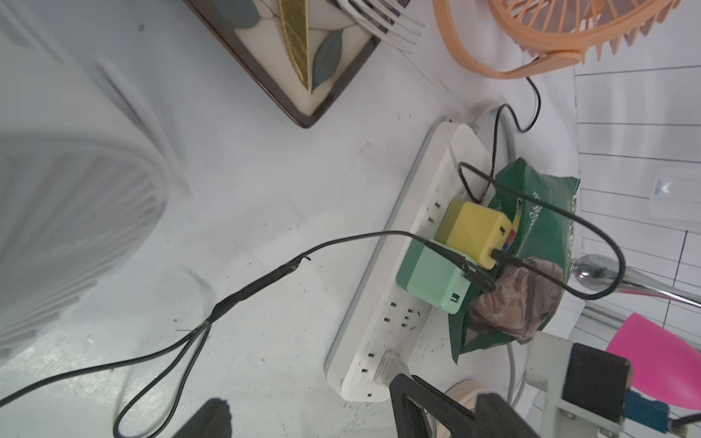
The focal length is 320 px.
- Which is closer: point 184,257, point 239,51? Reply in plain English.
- It's point 239,51.
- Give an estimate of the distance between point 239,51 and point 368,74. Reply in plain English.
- Approximately 10.3 centimetres.
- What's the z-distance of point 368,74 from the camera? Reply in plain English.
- About 23.0 centimetres from the camera.
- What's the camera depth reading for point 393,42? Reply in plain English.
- 21.6 centimetres or so.
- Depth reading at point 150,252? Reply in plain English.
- Somewhere near 16.5 centimetres.
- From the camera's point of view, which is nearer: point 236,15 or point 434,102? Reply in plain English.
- Point 236,15 sits closer.
